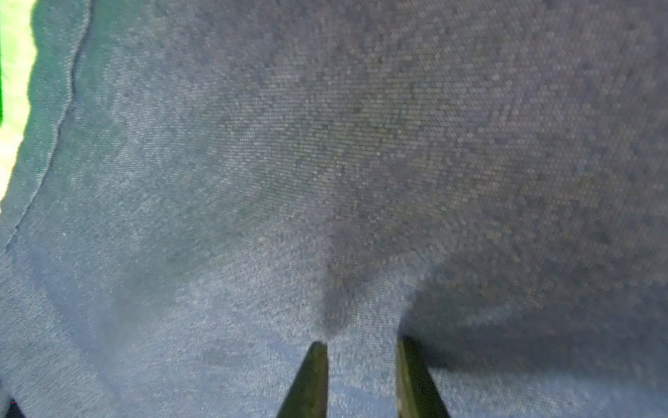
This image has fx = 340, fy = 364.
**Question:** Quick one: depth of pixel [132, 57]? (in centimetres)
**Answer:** Approx. 9.6 centimetres

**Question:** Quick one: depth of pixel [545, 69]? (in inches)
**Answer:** Approx. 2.1 inches

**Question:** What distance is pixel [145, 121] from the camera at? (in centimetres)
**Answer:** Approx. 10.5 centimetres

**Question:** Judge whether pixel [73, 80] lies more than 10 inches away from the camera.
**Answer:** No

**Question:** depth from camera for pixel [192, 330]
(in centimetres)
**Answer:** Approx. 14.8 centimetres

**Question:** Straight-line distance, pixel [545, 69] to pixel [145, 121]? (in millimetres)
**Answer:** Approx. 107 millimetres

